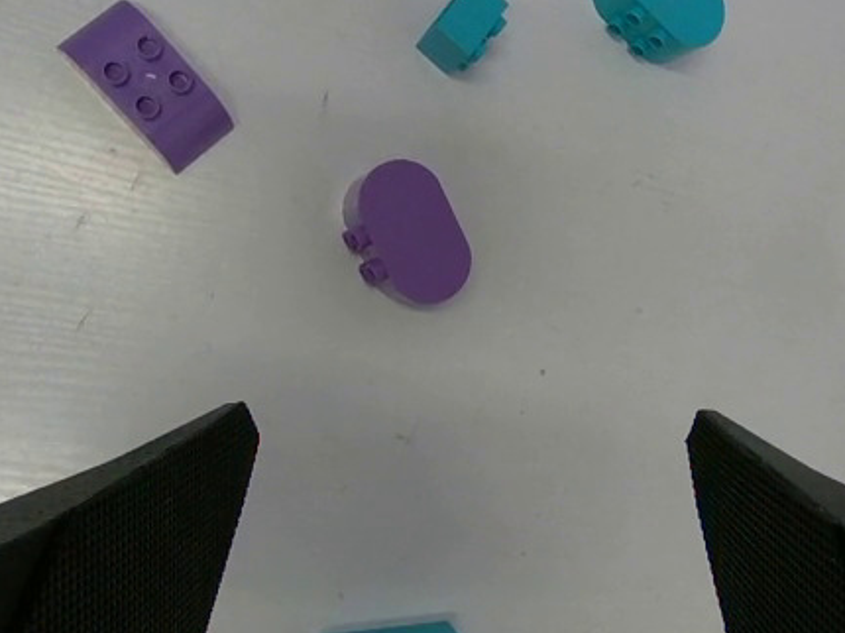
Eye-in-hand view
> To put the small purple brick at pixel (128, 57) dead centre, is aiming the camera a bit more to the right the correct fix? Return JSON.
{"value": "no"}
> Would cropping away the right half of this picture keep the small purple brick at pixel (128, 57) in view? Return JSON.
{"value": "yes"}
